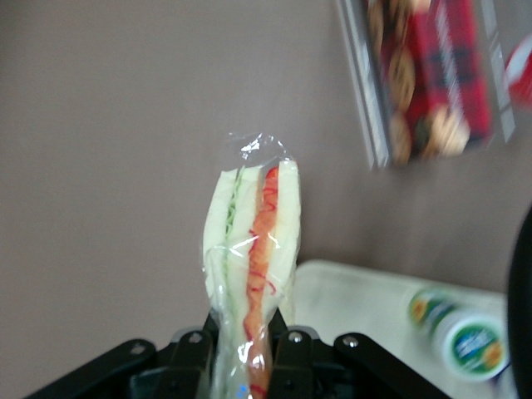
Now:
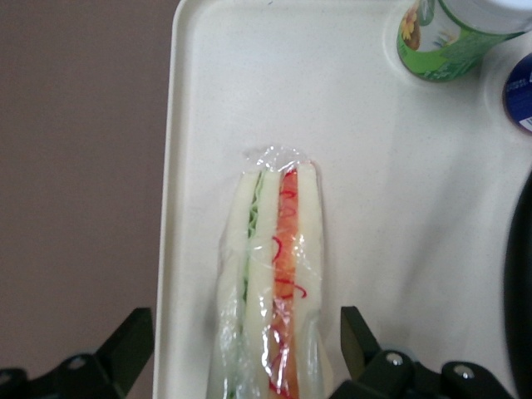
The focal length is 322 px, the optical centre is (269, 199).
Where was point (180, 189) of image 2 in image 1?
hidden
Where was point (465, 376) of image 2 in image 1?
on the gripper
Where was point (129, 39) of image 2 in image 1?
hidden
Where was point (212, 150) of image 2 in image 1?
hidden
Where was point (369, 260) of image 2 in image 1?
out of view
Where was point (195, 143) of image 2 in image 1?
hidden
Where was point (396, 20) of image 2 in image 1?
[411, 294]
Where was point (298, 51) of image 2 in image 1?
[354, 302]
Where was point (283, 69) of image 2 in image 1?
[345, 311]
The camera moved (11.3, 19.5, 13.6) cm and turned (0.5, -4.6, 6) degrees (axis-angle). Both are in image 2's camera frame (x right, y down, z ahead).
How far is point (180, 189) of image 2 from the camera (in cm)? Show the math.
Match in image 1: hidden, so can't triangulate
Estimated depth: about 21.3 cm
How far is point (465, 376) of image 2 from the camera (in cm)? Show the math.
Match in image 1: it moves with the camera, so can't triangulate
Estimated depth: about 8.7 cm
